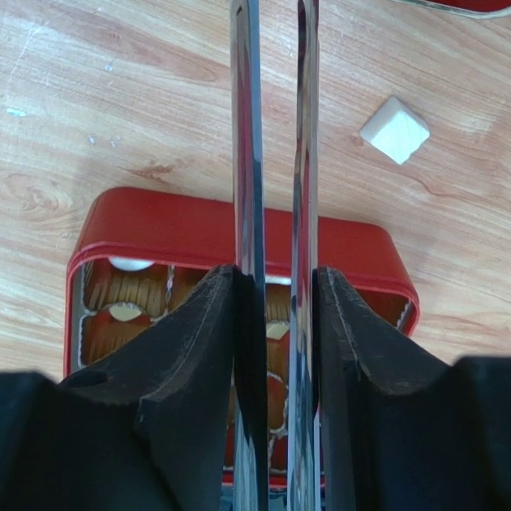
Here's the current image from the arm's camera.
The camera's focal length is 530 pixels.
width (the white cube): 0.029m
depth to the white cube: 0.269m
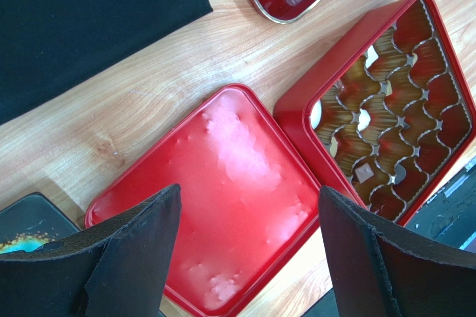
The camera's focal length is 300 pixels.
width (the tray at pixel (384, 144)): 0.195m
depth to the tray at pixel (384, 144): 0.325m
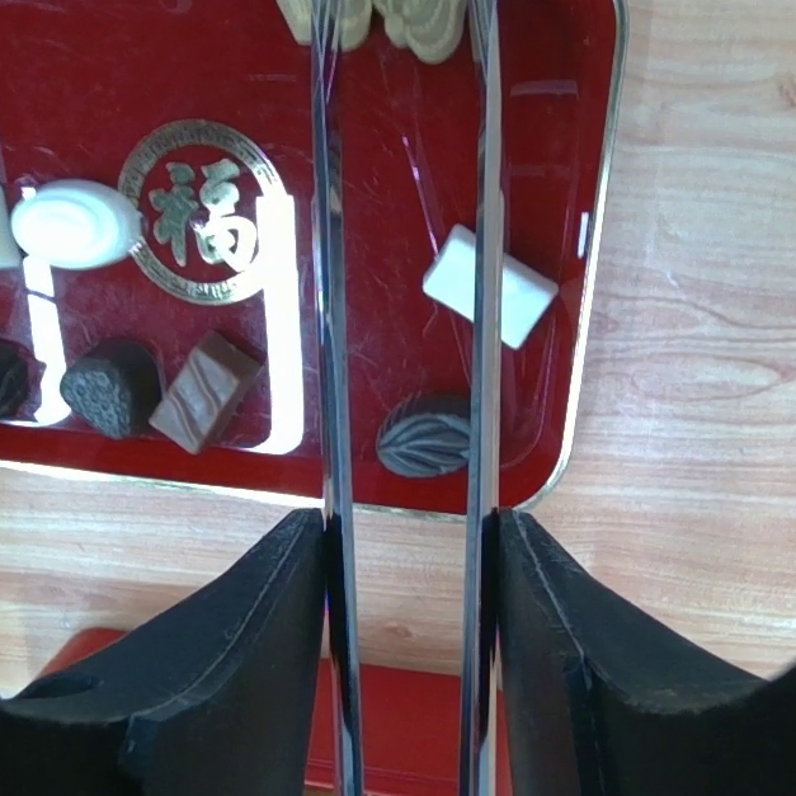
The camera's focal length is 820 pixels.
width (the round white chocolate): 0.027m
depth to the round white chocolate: 0.250m
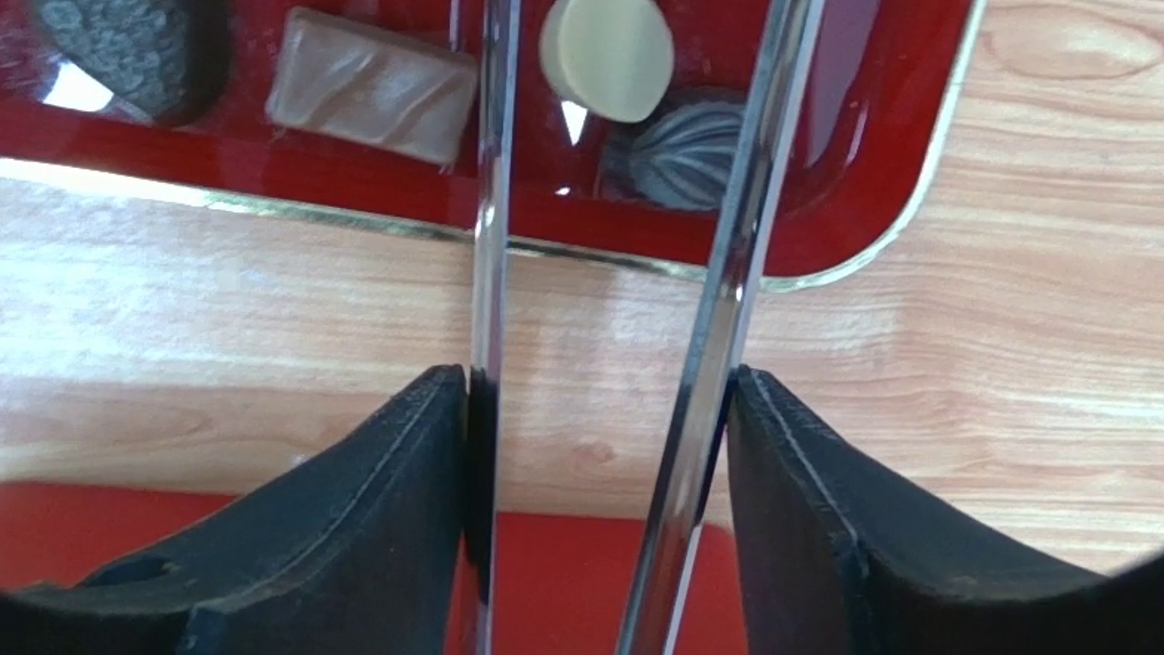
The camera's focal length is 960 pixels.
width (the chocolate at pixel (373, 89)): 0.020m
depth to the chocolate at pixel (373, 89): 0.165m
